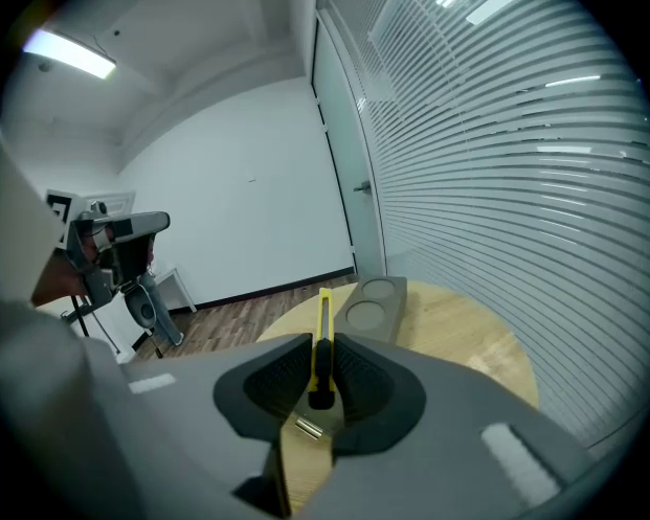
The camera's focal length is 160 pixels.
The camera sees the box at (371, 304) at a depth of 0.32 meters.
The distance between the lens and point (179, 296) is 1.90 meters.
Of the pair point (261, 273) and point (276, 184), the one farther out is point (261, 273).
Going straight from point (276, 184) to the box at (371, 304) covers 1.66 meters.
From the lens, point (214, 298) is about 2.02 meters away.
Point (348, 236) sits 1.84 meters from the camera.
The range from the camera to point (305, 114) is 1.29 meters.
